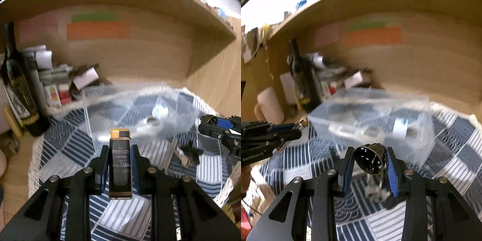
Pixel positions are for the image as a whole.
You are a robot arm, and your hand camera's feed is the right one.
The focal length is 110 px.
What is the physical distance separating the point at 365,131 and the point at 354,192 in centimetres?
11.0

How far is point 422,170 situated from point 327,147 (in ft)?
0.701

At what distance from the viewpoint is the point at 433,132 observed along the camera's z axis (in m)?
0.157

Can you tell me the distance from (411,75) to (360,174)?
1.099 feet

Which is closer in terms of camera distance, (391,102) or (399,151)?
(399,151)

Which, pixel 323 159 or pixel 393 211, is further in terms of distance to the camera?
pixel 323 159

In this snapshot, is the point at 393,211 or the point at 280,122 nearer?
the point at 393,211

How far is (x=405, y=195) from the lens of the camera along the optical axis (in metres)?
0.060

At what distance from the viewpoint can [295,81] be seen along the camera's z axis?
1.073 ft

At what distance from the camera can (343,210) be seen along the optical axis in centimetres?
14.3

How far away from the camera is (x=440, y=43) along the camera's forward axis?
22.1 cm

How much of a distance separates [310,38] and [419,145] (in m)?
0.605

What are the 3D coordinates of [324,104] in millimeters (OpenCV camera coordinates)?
(-95, -40, 283)

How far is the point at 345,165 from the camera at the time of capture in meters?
0.090

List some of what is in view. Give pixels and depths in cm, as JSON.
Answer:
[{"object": "small brass bell", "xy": [370, 161], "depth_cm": 11.4}, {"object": "wooden wall", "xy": [427, 74], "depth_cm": 30.5}, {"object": "bin", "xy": [372, 118], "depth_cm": 32.6}]

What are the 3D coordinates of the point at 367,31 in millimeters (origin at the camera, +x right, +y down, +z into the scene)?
(13, -306, 305)

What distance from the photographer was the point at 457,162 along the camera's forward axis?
16.7cm

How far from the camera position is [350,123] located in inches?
12.44
